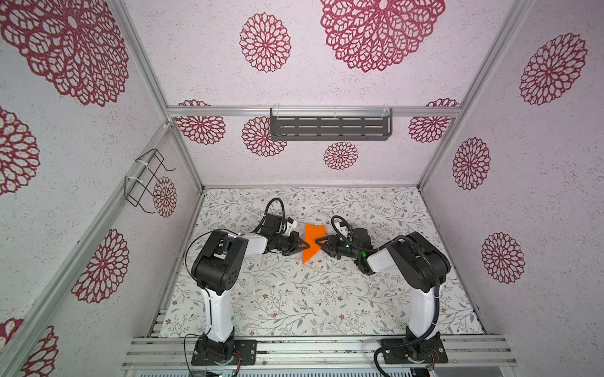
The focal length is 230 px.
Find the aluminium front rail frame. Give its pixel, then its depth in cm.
(144, 352), 76.5 cm
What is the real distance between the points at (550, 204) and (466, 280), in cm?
44.5
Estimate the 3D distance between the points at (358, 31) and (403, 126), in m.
0.435
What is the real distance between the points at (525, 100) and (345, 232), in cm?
69.6
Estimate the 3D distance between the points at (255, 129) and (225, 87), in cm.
20.1
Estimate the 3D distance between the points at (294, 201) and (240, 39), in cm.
68.4
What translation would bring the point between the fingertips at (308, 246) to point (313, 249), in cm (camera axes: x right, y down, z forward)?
1.8, 1.0, -1.1
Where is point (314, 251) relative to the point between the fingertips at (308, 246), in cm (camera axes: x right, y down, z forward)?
2.3, 1.7, -1.1
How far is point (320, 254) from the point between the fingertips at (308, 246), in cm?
6.1
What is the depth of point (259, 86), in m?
0.886
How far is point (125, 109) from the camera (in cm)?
74.7
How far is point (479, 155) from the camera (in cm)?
89.6
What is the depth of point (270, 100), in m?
0.930
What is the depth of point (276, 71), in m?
0.846
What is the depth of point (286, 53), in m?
0.807
